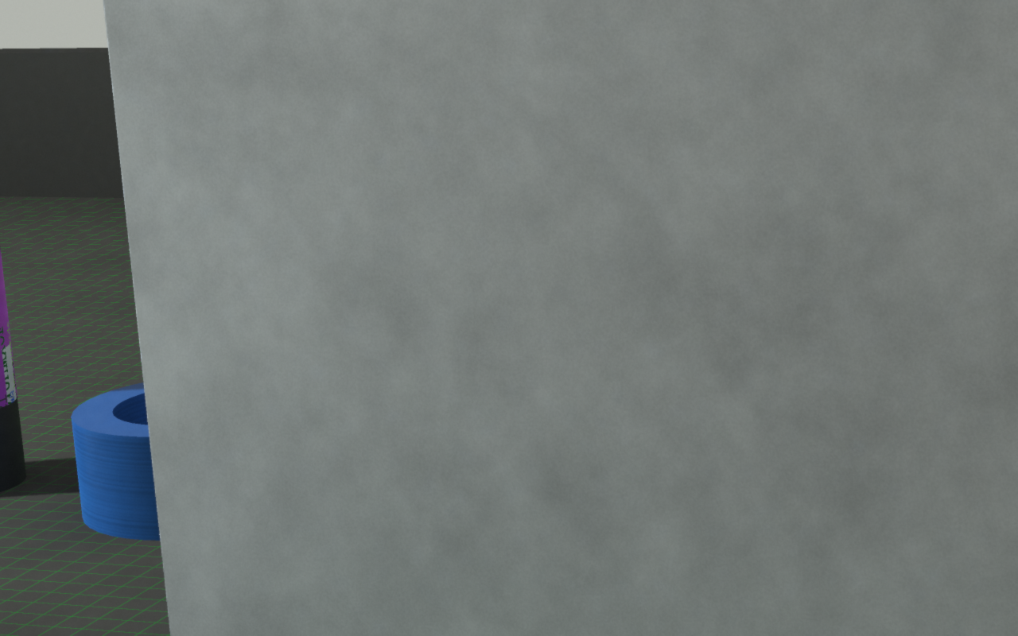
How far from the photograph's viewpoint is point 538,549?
116.6 centimetres

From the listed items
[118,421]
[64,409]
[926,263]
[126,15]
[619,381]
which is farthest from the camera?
[64,409]

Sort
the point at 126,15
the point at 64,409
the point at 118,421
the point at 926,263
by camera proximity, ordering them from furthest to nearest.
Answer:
the point at 64,409 → the point at 118,421 → the point at 126,15 → the point at 926,263

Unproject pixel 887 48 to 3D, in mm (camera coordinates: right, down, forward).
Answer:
(116, -83, 1041)

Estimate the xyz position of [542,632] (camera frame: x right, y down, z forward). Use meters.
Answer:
(0.011, 0.109, 1.173)

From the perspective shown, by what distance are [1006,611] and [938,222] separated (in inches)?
4.91

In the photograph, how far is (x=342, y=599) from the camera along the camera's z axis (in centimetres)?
122.4

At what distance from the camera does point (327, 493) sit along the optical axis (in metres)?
1.216

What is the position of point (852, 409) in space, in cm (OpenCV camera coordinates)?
(10.9, 2.9, 107.8)

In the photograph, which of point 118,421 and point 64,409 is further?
point 64,409

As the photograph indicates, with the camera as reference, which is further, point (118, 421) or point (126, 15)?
point (118, 421)

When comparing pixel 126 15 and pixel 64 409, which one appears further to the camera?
pixel 64 409

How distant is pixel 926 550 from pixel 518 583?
16.4cm

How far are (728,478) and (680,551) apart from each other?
0.034m

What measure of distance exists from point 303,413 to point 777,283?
0.210 m

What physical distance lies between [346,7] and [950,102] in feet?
0.762

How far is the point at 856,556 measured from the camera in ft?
3.577

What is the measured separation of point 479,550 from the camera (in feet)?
3.875

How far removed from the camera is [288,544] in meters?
1.233

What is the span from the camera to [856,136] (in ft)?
3.459

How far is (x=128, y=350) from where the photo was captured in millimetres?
1887

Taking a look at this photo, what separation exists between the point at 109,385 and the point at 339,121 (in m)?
0.661

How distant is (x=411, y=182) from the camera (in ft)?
3.809
